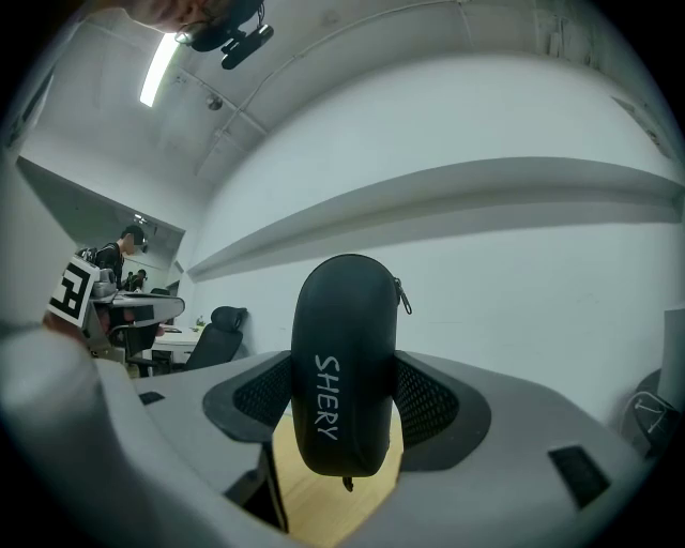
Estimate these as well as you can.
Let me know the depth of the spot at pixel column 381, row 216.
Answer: 62.2 cm.
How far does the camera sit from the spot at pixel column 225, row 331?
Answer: 82.4 cm.
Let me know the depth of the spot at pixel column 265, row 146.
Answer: 132.4 cm.
